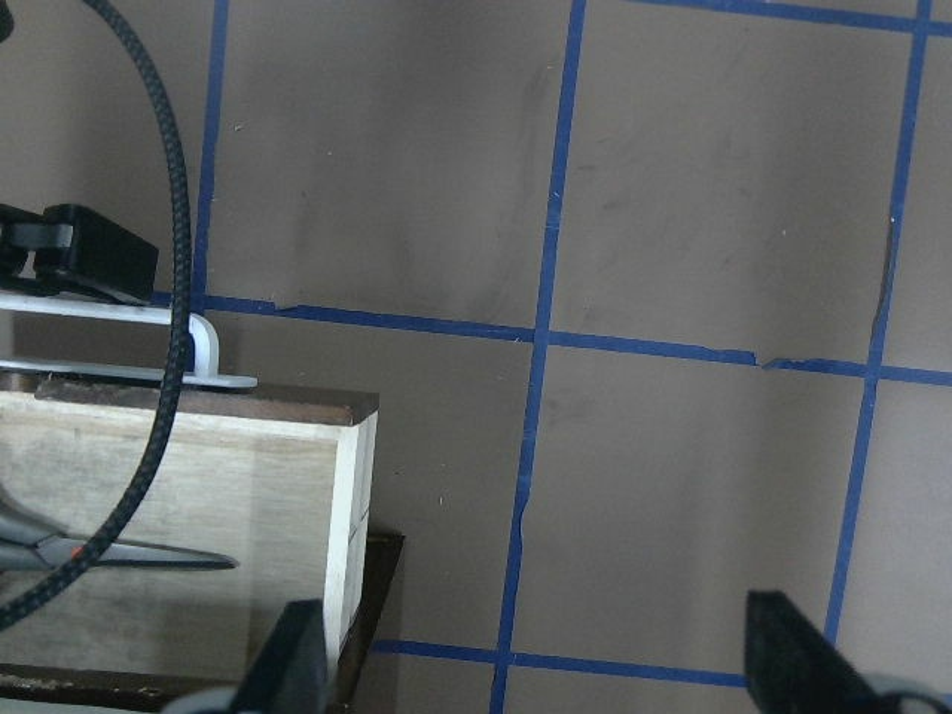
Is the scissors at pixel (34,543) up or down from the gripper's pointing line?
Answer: Down.
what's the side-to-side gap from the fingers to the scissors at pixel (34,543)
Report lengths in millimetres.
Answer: Left: 256 millimetres.
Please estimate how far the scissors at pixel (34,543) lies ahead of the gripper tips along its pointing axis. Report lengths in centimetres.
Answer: 20.5 centimetres.
